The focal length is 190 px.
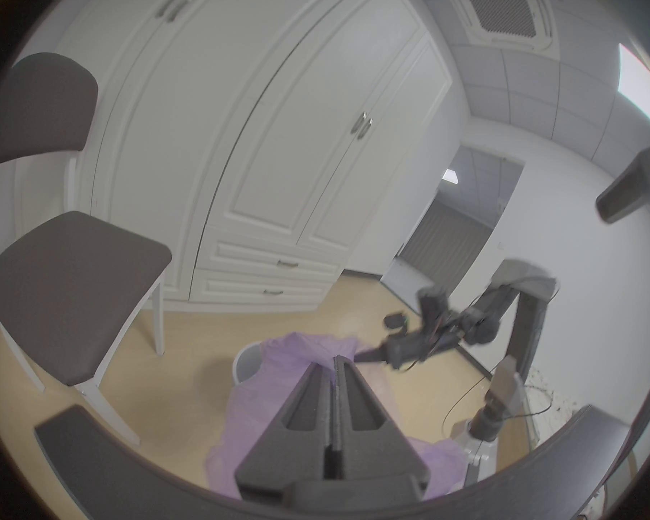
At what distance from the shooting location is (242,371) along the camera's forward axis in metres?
0.514

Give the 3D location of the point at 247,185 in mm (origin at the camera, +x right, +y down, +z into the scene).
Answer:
(-266, -254, 592)

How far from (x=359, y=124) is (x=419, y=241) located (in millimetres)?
6362

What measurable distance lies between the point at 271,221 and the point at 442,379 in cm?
164.6

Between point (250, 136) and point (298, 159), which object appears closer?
point (250, 136)

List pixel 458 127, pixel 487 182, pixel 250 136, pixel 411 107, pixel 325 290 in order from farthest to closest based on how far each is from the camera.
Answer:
pixel 487 182, pixel 458 127, pixel 325 290, pixel 411 107, pixel 250 136

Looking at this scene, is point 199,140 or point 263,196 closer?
point 199,140

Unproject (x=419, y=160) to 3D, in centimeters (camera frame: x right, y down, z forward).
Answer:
(106.0, -113.4, 181.2)

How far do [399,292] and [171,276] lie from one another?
2808 millimetres

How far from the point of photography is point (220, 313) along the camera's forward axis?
2.726 ft

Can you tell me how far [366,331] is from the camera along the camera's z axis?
1341 millimetres

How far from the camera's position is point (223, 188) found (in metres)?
0.552

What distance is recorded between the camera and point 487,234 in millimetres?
4669

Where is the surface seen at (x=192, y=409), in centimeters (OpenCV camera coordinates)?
(-41.9, 46.7, 40.7)

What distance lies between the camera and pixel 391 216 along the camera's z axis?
2099mm

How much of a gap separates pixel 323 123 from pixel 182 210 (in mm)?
573

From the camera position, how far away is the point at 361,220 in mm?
1002

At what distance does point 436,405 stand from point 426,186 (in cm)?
237.8

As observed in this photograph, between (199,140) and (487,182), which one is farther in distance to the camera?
(487,182)

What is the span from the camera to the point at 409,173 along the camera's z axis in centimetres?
183.9

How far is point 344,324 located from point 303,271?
22.52 inches

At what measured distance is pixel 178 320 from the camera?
66.2cm

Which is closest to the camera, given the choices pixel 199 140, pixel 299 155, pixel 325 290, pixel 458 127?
pixel 199 140
